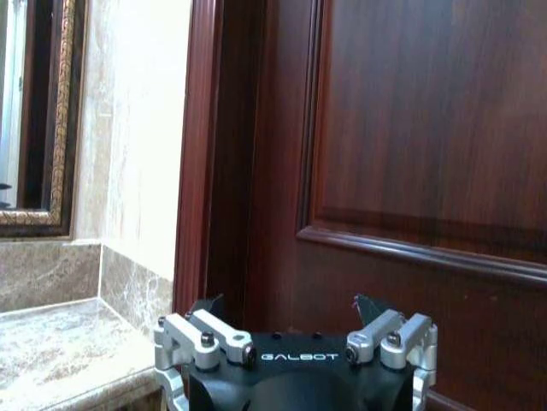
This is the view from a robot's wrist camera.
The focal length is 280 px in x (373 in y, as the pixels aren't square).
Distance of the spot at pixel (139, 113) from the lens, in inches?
27.1 in.
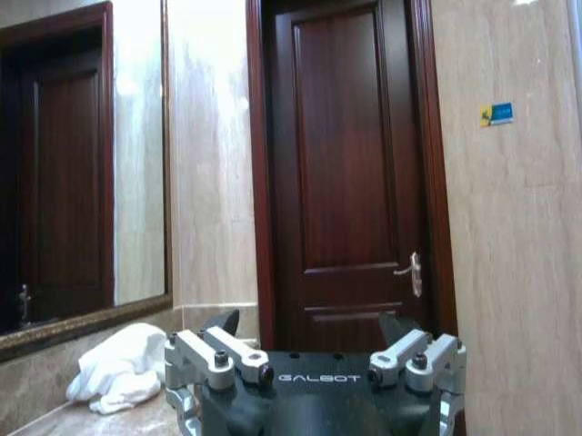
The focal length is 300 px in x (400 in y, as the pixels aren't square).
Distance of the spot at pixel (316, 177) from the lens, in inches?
55.1 in.
